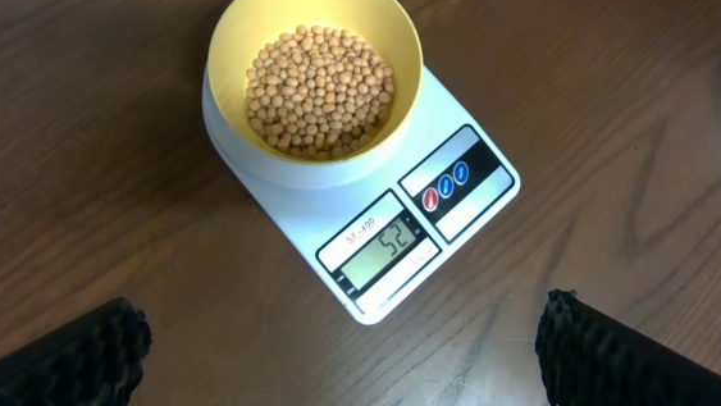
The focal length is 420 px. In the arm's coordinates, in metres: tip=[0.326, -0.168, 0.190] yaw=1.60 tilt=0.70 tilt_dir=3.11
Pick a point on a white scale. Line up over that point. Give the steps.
White scale: at (315, 206)
Spot straight below the gripper: (330, 295)
Gap right in the picture ≈ -0.011 m
Gap up in the picture ≈ 0.056 m
Picture right, in the arm's axes = (cos(yaw), sin(yaw)) = (cos(1.60), sin(1.60)) = (-0.029, 1.000)
Picture up, in the arm's axes = (-sin(yaw), cos(yaw)) = (-1.000, -0.029)
Move = gap right · picture right + gap up · picture up = -0.011 · (-0.029, 1.000) + 0.056 · (-1.000, -0.029) = (-0.056, -0.013) m
New position = tip + move = (0.326, -0.168) + (-0.056, -0.013) = (0.270, -0.181) m
Length of the move = √((-0.056)² + (-0.013)²) = 0.057 m
Lined up to begin with (within 0.02 m)? 0.057 ≥ 0.02, so no
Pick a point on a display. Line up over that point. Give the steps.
Display: at (383, 249)
Spot straight below the gripper: (330, 295)
Gap right in the picture ≈ 0.034 m
Gap up in the picture ≈ 0.030 m
Picture right, in the arm's axes = (cos(yaw), sin(yaw)) = (cos(1.60), sin(1.60)) = (-0.029, 1.000)
Picture up, in the arm's axes = (-sin(yaw), cos(yaw)) = (-1.000, -0.029)
Move = gap right · picture right + gap up · picture up = 0.034 · (-0.029, 1.000) + 0.030 · (-1.000, -0.029) = (-0.031, 0.033) m
New position = tip + move = (0.326, -0.168) + (-0.031, 0.033) = (0.295, -0.135) m
Length of the move = √((-0.031)² + 0.033²) = 0.045 m
Lined up to begin with (within 0.02 m)? 0.045 ≥ 0.02, so no
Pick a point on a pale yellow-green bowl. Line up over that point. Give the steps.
Pale yellow-green bowl: at (315, 22)
Spot straight below the gripper: (330, 295)
Gap right in the picture ≈ -0.013 m
Gap up in the picture ≈ 0.175 m
Picture right, in the arm's axes = (cos(yaw), sin(yaw)) = (cos(1.60), sin(1.60)) = (-0.029, 1.000)
Picture up, in the arm's axes = (-sin(yaw), cos(yaw)) = (-1.000, -0.029)
Move = gap right · picture right + gap up · picture up = -0.013 · (-0.029, 1.000) + 0.175 · (-1.000, -0.029) = (-0.175, -0.018) m
New position = tip + move = (0.326, -0.168) + (-0.175, -0.018) = (0.151, -0.186) m
Length of the move = √((-0.175)² + (-0.018)²) = 0.176 m
Lined up to begin with (within 0.02 m)? 0.176 ≥ 0.02, so no
